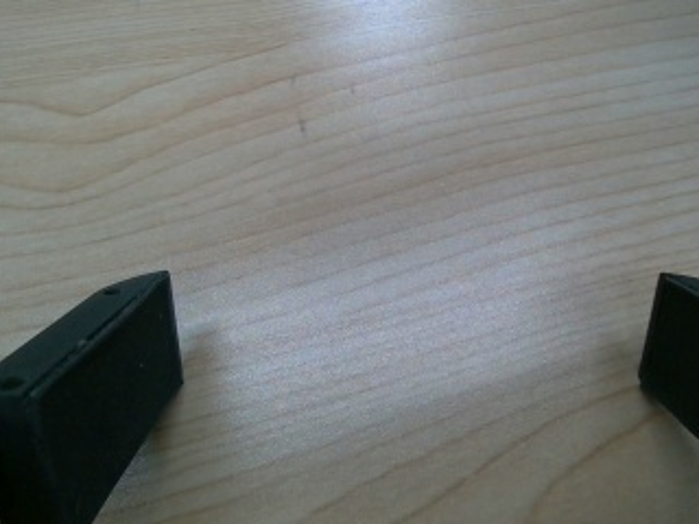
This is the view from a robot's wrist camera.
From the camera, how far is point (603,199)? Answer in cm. 12.6cm
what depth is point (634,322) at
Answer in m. 0.113m
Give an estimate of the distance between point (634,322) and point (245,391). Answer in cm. 9.4cm
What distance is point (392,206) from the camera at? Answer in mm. 127mm
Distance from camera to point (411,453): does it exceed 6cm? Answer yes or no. Yes
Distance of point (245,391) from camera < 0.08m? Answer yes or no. No
